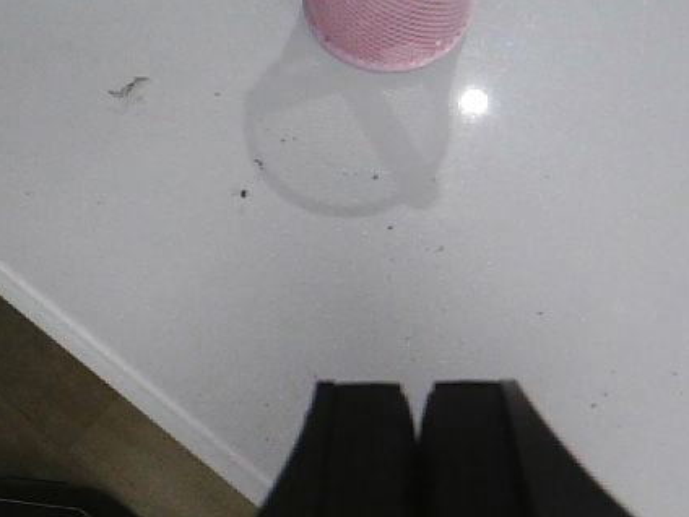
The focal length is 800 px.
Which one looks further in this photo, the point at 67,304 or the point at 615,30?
the point at 615,30

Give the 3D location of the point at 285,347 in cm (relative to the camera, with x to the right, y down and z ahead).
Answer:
(-2.4, 3.5, 32.5)

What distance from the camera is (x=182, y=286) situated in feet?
1.098

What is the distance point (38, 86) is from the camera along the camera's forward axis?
0.370m

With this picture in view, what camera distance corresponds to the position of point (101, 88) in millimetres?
370

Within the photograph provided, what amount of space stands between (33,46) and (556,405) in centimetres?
28.2

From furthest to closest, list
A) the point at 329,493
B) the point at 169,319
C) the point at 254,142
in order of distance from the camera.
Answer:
the point at 254,142 → the point at 169,319 → the point at 329,493

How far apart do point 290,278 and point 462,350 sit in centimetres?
7.7

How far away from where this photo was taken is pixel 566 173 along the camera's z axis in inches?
13.82

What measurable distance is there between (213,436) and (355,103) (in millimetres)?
158

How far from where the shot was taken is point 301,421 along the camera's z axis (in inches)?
12.36

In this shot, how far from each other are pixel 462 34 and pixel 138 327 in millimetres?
197

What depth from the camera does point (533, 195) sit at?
34.7cm

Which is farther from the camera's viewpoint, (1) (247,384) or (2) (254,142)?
(2) (254,142)

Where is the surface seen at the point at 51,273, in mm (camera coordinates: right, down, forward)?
(-119, 6, 337)

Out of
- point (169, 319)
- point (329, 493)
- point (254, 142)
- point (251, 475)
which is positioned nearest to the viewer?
point (329, 493)

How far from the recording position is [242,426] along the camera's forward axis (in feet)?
1.029

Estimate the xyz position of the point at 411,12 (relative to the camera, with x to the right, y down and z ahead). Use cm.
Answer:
(2.9, -10.4, 33.5)

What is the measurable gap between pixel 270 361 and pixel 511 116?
0.509ft

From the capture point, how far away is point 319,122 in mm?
362

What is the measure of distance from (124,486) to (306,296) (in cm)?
70.6

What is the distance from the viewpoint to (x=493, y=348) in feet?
1.060
